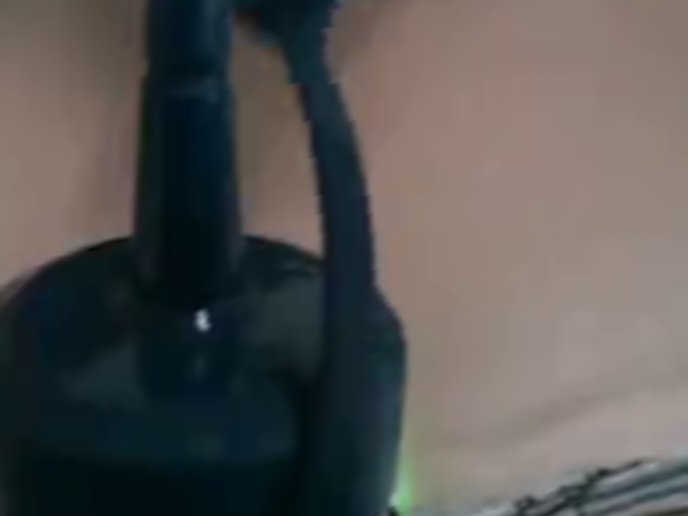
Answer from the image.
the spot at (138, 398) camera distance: 89mm
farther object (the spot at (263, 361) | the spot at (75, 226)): the spot at (75, 226)
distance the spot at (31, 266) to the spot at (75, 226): 28mm
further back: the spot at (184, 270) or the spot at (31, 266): the spot at (31, 266)
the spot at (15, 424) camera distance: 89mm
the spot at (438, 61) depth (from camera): 220mm
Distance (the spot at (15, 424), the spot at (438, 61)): 157mm
